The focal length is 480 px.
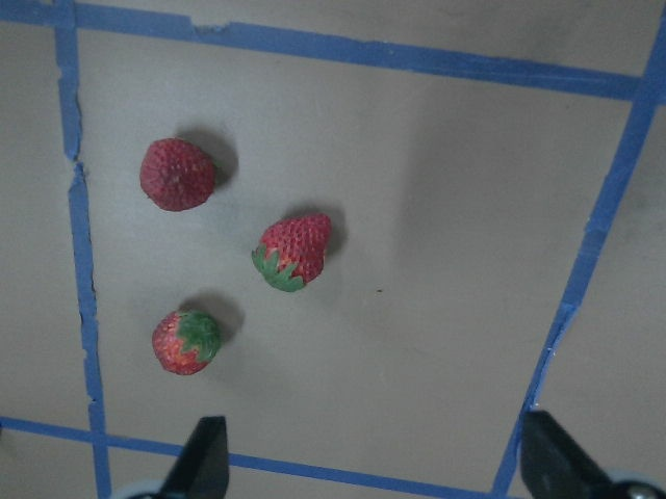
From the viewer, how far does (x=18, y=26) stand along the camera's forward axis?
0.203 metres

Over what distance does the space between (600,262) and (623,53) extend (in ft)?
0.297

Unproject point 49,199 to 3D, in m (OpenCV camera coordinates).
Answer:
(-0.138, -0.025, 0.233)

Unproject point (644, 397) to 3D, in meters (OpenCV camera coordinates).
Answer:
(0.162, 0.077, 0.251)

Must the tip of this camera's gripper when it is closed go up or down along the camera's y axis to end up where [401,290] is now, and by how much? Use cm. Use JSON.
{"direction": "up", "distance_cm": 3.8}

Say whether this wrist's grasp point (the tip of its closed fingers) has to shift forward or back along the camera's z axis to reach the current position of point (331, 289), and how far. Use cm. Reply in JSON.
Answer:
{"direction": "forward", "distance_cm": 8.1}

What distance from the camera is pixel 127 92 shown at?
210 millimetres

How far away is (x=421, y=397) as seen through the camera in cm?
26.3

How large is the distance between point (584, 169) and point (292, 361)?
0.169m

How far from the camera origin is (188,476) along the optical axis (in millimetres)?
112

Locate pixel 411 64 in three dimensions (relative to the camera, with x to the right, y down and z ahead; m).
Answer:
(0.031, -0.076, 0.197)

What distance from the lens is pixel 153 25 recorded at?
7.82 inches

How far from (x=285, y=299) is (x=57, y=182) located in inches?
4.82

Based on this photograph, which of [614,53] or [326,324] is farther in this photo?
[326,324]

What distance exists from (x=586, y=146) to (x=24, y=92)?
0.245m

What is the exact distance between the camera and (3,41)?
0.205 meters

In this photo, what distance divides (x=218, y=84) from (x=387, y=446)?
0.700 feet

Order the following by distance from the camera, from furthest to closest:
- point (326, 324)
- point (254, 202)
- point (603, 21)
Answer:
point (326, 324)
point (254, 202)
point (603, 21)

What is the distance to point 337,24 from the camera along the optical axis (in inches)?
7.60

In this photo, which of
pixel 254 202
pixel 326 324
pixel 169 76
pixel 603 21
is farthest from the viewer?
pixel 326 324

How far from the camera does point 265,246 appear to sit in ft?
0.684

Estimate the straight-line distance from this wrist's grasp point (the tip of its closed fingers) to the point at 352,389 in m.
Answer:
0.106

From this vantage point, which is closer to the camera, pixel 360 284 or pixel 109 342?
pixel 360 284

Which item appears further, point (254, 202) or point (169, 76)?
point (254, 202)

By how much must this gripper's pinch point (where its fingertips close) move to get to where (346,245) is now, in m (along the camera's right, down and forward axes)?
(-0.007, -0.060, 0.071)

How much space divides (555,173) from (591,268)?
5.1cm

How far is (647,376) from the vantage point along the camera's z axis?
24.6 centimetres
